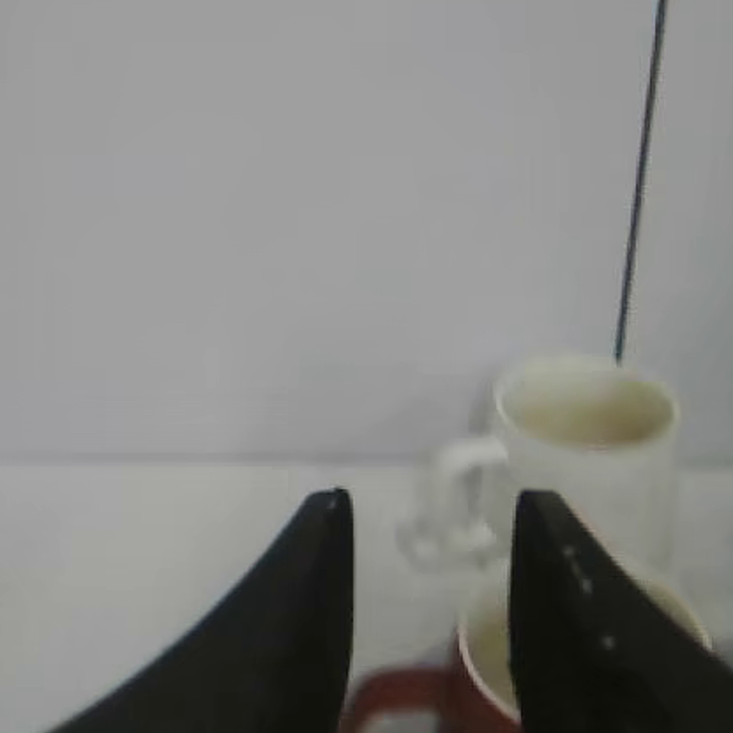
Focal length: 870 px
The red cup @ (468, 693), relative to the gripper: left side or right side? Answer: Should be right.
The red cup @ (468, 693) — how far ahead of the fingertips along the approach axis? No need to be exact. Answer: 10 cm ahead.
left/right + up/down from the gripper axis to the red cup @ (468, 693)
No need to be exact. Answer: You'd move 1 cm right and 12 cm down.
